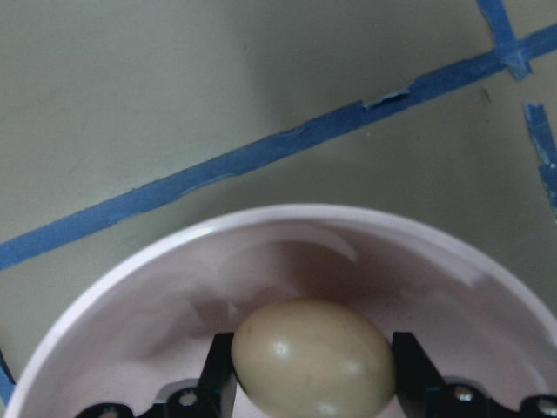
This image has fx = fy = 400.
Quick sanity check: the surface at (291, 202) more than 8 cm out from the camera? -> yes
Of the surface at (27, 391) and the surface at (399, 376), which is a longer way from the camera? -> the surface at (27, 391)
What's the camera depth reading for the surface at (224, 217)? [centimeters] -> approximately 15.9 cm
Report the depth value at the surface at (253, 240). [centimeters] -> approximately 15.6 cm
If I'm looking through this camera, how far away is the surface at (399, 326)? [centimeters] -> approximately 16.0 cm
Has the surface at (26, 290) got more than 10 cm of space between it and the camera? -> yes
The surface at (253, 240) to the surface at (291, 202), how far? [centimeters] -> approximately 2.2 cm
